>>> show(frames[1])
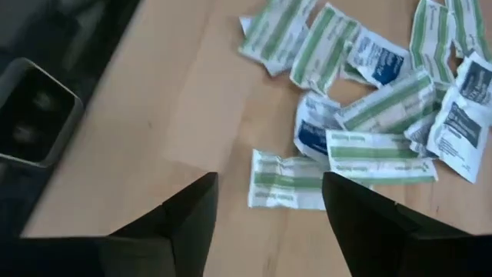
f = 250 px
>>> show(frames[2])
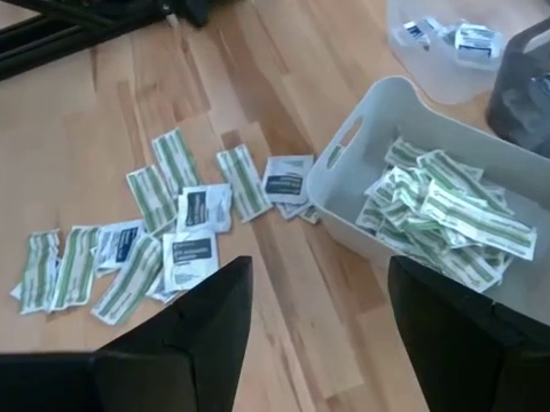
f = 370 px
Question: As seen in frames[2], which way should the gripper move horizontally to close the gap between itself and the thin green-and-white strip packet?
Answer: left

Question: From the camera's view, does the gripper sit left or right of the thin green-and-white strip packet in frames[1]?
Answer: left

